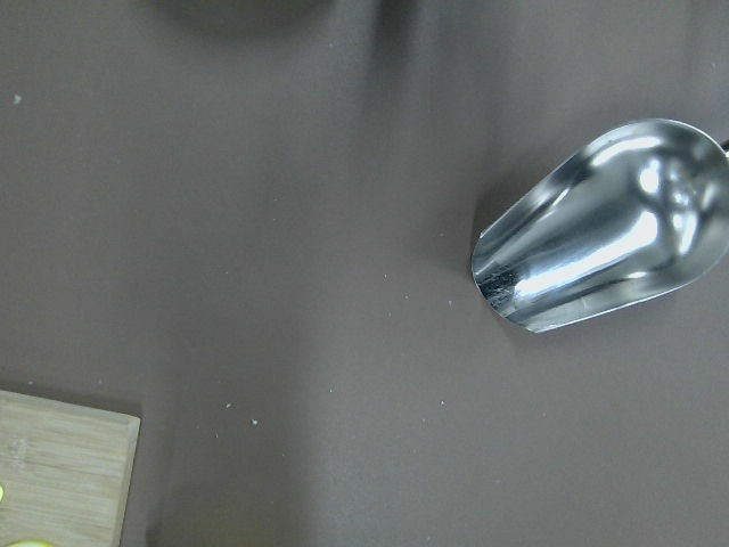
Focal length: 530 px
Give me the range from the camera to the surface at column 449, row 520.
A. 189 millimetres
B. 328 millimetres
B.
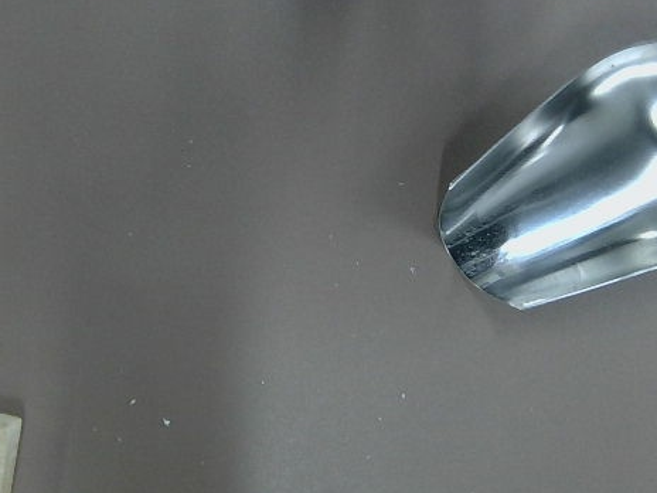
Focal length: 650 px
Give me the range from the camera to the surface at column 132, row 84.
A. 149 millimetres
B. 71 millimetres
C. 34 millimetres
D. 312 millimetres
D.
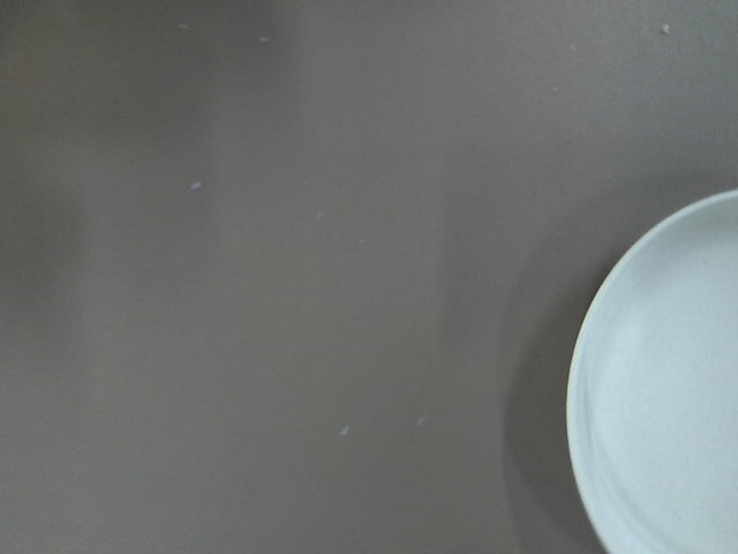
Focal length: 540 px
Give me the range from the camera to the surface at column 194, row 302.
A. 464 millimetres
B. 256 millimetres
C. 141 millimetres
B.
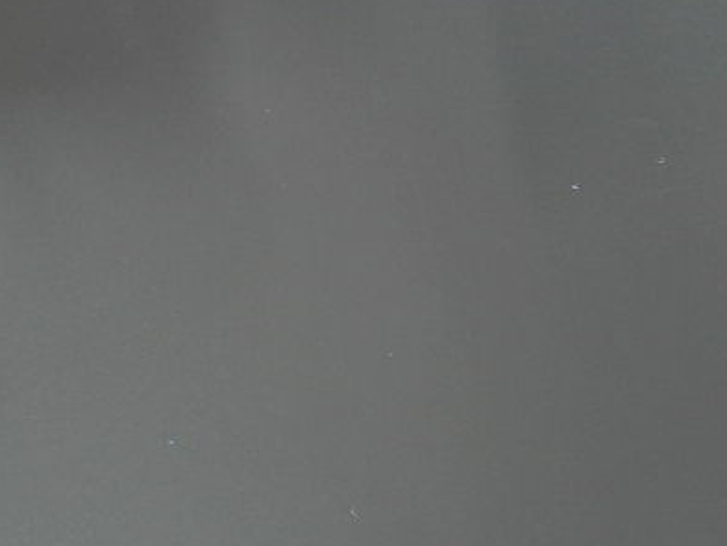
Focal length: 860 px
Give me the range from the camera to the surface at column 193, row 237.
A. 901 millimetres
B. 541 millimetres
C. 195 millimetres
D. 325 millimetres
D.
